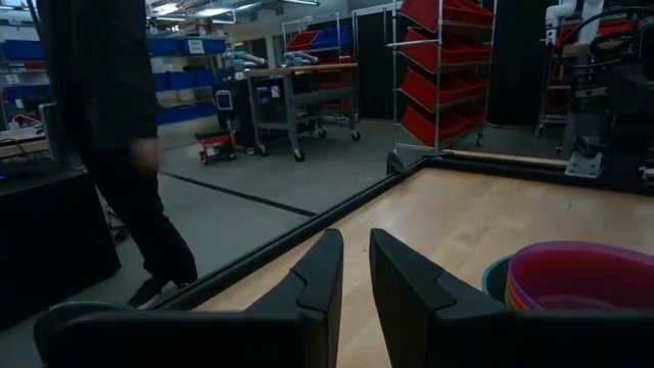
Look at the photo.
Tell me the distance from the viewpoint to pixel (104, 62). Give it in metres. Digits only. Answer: 0.89
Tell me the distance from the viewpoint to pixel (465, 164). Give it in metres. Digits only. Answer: 0.76
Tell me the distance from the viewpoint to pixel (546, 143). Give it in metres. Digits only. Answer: 3.69
